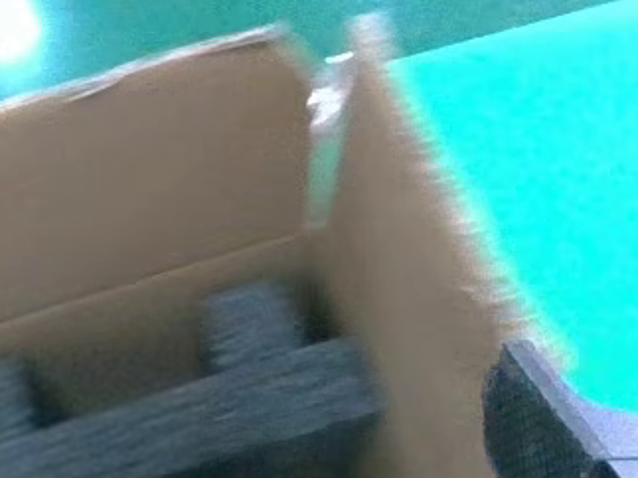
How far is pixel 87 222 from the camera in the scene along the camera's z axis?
0.963ft

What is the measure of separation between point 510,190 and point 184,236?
0.232 m

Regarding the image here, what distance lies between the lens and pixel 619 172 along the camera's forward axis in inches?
19.82

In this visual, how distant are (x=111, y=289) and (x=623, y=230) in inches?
11.38

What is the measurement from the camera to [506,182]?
49.4 centimetres

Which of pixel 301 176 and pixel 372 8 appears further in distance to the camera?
pixel 372 8

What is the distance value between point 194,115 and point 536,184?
0.868ft

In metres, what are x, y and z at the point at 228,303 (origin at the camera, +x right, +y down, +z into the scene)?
(-0.036, 0.025, 0.339)

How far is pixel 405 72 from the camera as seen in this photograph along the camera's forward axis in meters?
0.518

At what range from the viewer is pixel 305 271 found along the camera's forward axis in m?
0.353

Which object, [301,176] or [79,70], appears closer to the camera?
[301,176]

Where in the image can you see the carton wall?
(105, 238)

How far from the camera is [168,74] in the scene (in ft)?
0.874

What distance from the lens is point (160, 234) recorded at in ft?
1.022

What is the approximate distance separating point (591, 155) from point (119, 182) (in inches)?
12.02

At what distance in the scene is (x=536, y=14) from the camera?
54.5cm

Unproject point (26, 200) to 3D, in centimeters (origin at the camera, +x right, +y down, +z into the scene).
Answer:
(-9.7, -1.3, 27.6)
